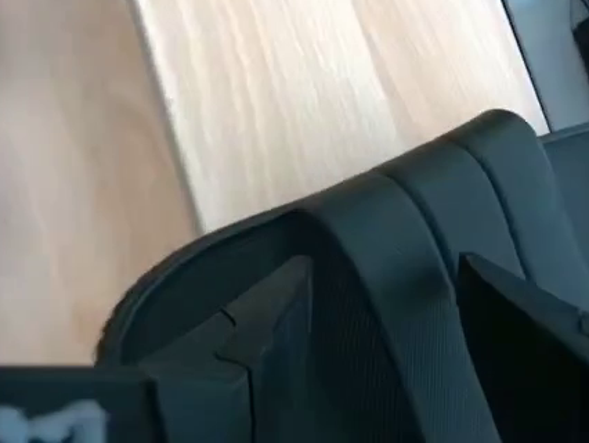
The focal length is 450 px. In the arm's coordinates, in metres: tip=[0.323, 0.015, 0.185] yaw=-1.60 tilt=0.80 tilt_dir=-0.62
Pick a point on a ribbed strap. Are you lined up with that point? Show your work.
Ribbed strap: at (379, 263)
Where the gripper would land if it went straight down: (383, 271)
Error right in the picture ≈ -0.002 m
Error up in the picture ≈ 0.002 m
Picture right, in the arm's axes = (cos(yaw), sin(yaw)) = (cos(-1.60), sin(-1.60)) = (-0.029, -1.000)
Picture up, in the arm's axes = (-sin(yaw), cos(yaw)) = (1.000, -0.029)
Move = error right · picture right + error up · picture up = -0.002 · (-0.029, -1.000) + 0.002 · (1.000, -0.029) = (0.002, 0.002) m
Target = tip + move = (0.323, 0.015) + (0.002, 0.002) = (0.325, 0.017) m
Length of the move = √(0.002² + 0.002²) = 0.003 m
Lined up (within 0.02 m)? 0.003 < 0.02, so yes
